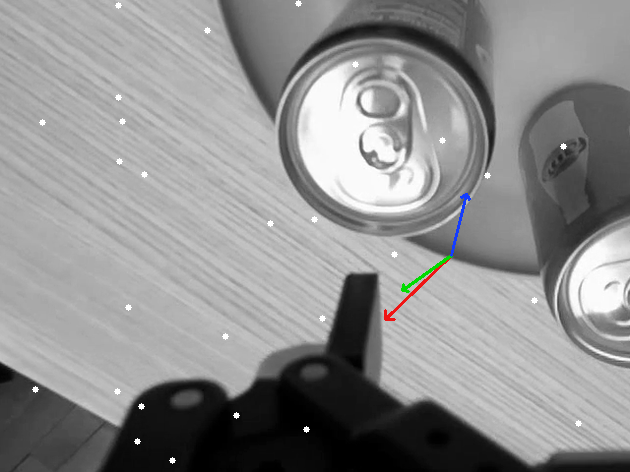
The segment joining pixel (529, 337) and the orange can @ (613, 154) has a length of 14 cm.
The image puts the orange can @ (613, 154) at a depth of 20 cm.
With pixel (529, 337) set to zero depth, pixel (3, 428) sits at 118 cm.
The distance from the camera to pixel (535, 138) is 25 cm.
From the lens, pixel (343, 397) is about 11 cm away.
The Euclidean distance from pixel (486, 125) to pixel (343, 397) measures 9 cm.
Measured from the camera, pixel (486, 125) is 17 cm away.
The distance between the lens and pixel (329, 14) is 27 cm.
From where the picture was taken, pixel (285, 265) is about 33 cm away.
